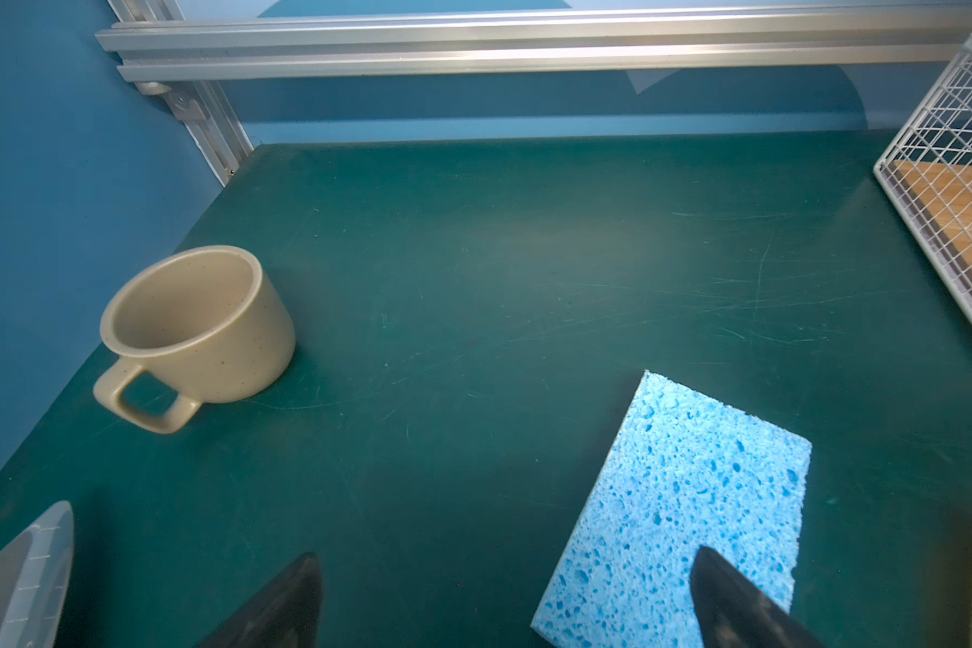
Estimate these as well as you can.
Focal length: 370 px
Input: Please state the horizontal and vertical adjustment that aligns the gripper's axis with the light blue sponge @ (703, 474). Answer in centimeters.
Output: Move 8.3 cm to the right and 3.0 cm down.
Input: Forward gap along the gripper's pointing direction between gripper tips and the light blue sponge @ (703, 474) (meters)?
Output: About 0.052 m, forward only.
